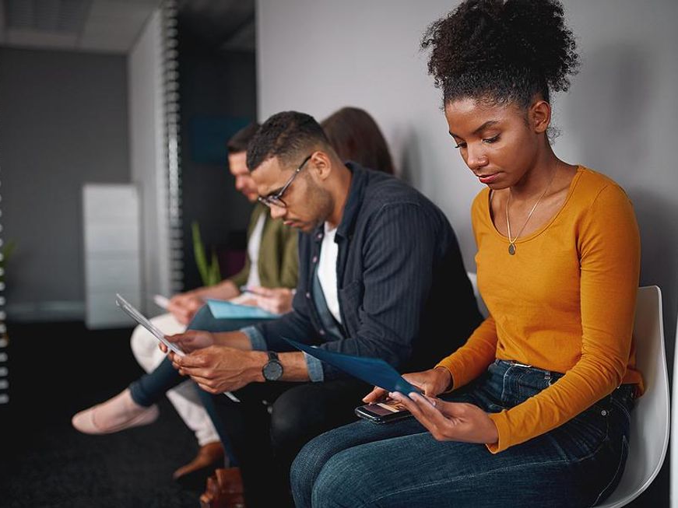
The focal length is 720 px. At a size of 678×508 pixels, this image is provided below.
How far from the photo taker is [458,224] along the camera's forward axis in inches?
88.2

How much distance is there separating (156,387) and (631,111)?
1.53 metres

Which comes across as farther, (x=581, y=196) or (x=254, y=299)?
(x=254, y=299)

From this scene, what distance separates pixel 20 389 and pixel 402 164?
2864 millimetres

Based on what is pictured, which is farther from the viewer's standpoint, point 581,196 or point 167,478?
point 167,478

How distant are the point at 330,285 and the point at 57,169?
661 centimetres

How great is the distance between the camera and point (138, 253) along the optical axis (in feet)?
23.7

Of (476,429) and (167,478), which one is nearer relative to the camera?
(476,429)

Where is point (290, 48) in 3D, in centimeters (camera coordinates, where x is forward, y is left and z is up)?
(358, 24, 103)

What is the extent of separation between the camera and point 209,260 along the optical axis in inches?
285

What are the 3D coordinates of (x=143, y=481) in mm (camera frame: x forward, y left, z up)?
(2685, 732, -852)

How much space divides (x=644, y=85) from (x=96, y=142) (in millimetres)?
7262

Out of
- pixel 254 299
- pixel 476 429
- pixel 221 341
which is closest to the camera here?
pixel 476 429

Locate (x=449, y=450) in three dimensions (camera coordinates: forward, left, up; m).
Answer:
(1.20, -0.18, -0.33)

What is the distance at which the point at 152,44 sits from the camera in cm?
645

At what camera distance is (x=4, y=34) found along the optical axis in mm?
7111

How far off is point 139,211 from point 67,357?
231cm

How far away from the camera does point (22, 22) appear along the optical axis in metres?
6.75

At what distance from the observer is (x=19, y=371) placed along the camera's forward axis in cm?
474

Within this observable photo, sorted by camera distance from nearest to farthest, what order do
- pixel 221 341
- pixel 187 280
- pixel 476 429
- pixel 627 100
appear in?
pixel 476 429 < pixel 627 100 < pixel 221 341 < pixel 187 280

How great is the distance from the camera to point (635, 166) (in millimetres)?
1544

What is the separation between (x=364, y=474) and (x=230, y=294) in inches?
77.6

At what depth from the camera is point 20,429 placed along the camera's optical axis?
3.40 metres
